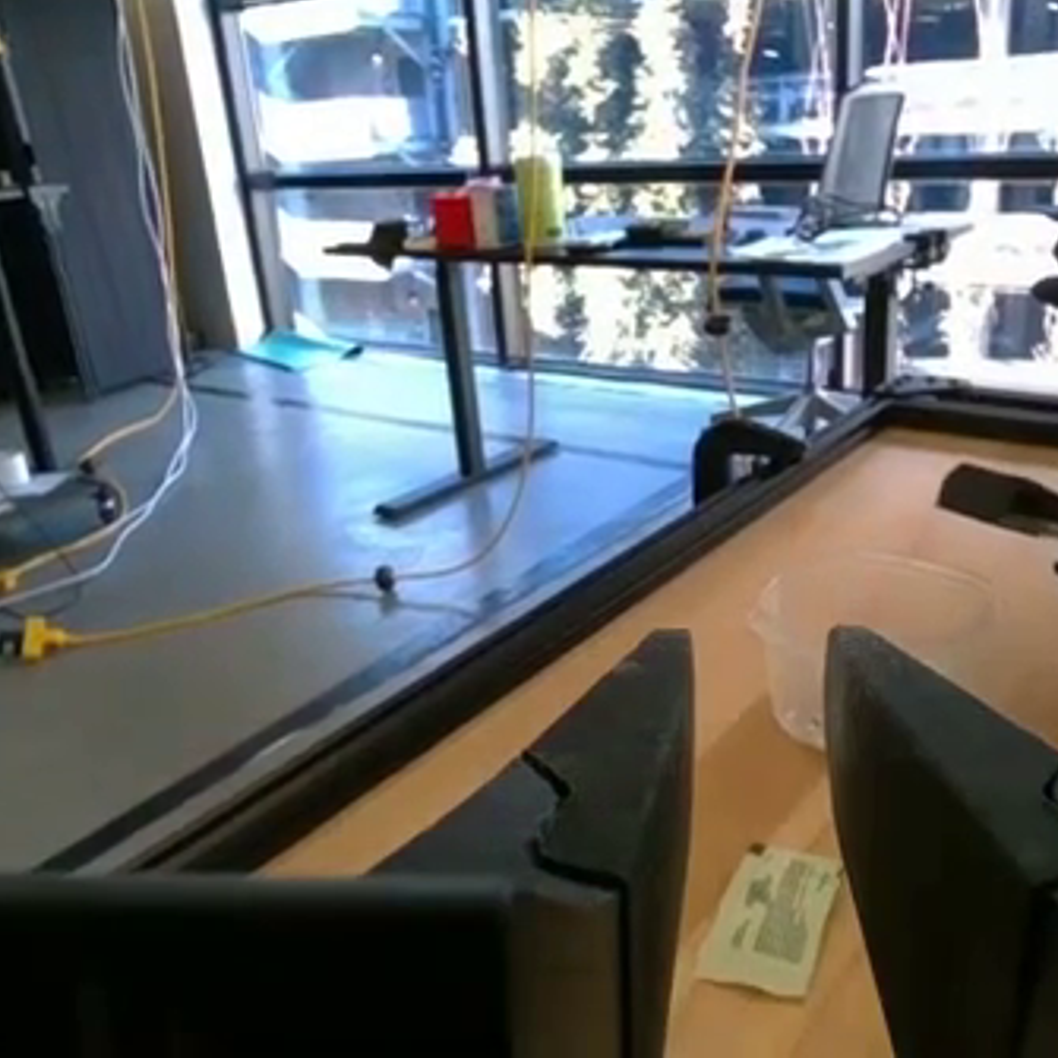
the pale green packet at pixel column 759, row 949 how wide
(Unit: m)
Best guess: 0.033 metres.
